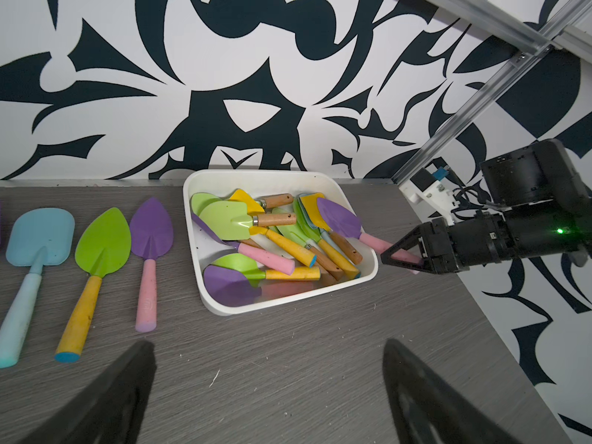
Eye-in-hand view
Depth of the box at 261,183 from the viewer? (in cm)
53 cm
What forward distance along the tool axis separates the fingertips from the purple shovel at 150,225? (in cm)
32 cm
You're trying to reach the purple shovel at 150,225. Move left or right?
Left
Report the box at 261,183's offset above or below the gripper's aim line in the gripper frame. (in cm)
10 cm down
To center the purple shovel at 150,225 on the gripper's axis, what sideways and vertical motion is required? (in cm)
19 cm left, 12 cm down
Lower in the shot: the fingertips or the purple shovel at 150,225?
The fingertips
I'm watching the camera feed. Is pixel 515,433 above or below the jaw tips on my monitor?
Below
